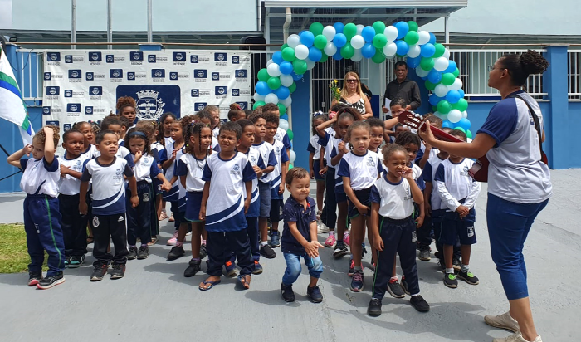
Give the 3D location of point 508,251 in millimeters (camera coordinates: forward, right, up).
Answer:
(3400, 1419, -527)

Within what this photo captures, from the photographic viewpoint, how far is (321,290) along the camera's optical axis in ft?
14.6

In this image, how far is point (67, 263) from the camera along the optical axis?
17.1 feet

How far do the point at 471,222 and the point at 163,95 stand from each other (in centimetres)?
661

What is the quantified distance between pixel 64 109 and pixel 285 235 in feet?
22.8

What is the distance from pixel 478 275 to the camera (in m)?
4.75

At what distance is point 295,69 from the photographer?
8.80m

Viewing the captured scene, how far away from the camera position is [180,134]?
5.82 meters

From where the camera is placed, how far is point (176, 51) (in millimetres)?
9547

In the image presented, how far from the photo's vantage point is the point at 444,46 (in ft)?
32.1

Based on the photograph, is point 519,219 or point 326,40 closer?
point 519,219

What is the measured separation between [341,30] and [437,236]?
5.05 m

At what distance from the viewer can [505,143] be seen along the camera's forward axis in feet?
11.0

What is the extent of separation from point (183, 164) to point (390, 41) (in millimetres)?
4951

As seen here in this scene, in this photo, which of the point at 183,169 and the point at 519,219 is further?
the point at 183,169

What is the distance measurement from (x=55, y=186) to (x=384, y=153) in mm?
2943

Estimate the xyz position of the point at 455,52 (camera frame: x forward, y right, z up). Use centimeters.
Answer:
(1064, 336, 241)

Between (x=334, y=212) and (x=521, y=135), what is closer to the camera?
(x=521, y=135)

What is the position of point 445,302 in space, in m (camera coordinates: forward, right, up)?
(4.16, 1.23, -1.05)

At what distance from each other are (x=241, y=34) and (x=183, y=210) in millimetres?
11333

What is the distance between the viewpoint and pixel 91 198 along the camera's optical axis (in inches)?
202

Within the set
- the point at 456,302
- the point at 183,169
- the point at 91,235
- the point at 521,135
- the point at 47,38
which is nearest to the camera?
the point at 521,135

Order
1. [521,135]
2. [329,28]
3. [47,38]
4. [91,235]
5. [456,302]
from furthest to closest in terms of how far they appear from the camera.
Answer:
[47,38] > [329,28] > [91,235] > [456,302] > [521,135]
